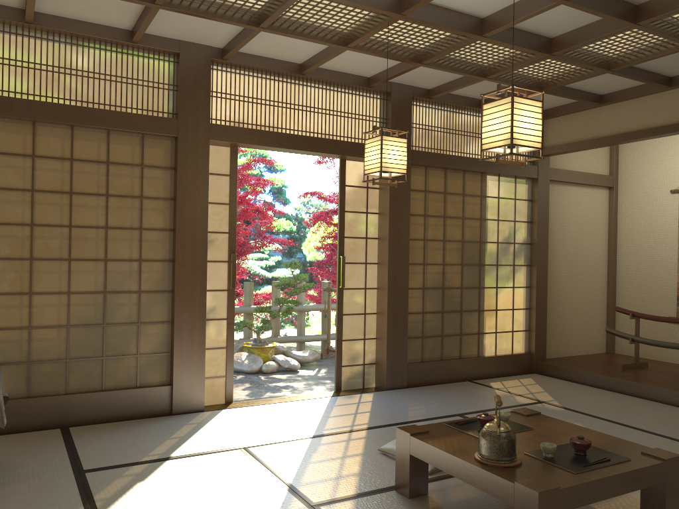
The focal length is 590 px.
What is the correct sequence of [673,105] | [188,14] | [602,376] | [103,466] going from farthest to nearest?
[602,376] → [673,105] → [188,14] → [103,466]

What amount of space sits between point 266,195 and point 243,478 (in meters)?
8.88

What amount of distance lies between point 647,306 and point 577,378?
5.22 feet

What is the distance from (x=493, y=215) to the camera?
6.50m

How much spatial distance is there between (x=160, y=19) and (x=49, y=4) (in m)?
0.73

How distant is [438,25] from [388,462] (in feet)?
9.64

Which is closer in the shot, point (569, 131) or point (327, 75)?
point (327, 75)

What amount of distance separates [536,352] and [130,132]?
490cm

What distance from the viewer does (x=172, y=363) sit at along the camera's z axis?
186 inches

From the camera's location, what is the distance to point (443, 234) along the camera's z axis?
616 cm

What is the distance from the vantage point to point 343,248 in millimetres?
5676

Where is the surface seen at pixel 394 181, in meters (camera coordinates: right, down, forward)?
(0.53, -0.71, 5.73)

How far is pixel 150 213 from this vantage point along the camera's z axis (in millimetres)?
4684

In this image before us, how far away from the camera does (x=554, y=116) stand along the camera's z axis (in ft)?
21.5

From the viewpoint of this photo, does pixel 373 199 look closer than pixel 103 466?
No

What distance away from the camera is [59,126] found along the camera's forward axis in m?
4.35

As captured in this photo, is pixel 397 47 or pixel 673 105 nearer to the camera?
pixel 397 47

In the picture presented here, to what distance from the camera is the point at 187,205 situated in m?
4.74

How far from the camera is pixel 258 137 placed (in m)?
5.03

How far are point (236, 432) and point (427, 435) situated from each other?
1.67 m

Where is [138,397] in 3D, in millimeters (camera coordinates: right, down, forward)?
(-1571, 1119, 4604)

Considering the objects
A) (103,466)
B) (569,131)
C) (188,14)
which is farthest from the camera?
(569,131)

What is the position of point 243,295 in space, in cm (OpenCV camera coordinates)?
(-144, 61, 878)
